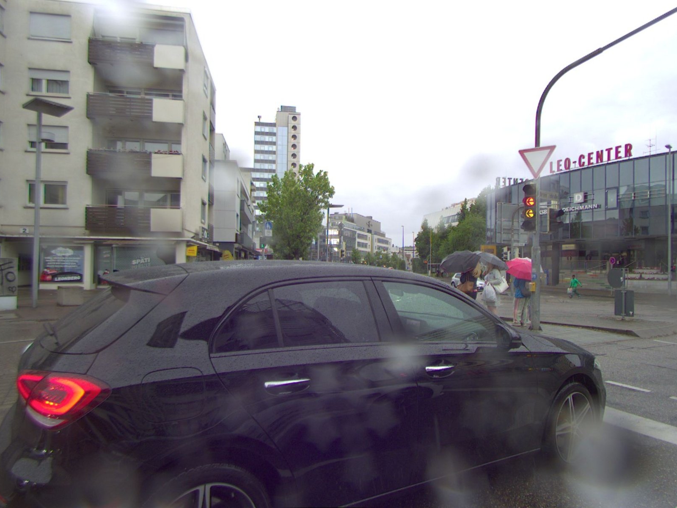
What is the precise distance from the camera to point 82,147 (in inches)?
839

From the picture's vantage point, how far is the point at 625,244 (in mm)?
45064

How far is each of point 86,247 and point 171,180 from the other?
5.52m

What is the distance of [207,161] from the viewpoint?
3094cm

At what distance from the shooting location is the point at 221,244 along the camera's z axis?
3206cm

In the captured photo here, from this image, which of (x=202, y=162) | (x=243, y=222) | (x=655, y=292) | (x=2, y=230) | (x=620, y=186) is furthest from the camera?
(x=243, y=222)

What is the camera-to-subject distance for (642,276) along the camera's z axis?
38361 millimetres

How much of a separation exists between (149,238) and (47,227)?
205 inches

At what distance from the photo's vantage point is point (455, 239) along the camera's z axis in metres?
69.8

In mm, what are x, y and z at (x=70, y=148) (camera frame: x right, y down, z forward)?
(-13770, -5200, 21243)

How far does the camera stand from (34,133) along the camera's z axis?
1272 cm

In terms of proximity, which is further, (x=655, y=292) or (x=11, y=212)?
(x=655, y=292)

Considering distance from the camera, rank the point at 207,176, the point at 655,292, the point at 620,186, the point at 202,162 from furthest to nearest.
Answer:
the point at 620,186 → the point at 655,292 → the point at 207,176 → the point at 202,162

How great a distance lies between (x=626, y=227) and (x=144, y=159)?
126 ft

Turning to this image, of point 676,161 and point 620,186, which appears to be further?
point 620,186

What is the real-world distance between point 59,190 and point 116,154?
3.53 m

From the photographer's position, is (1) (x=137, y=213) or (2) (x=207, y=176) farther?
(2) (x=207, y=176)

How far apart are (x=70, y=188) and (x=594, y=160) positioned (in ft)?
74.9

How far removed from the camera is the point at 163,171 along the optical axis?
21.6 meters

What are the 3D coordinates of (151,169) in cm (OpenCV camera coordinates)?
(-971, -422, 2147)

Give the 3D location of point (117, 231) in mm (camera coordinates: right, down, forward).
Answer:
(-11559, -1127, 21604)

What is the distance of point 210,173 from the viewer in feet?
104

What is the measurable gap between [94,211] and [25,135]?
16.9ft
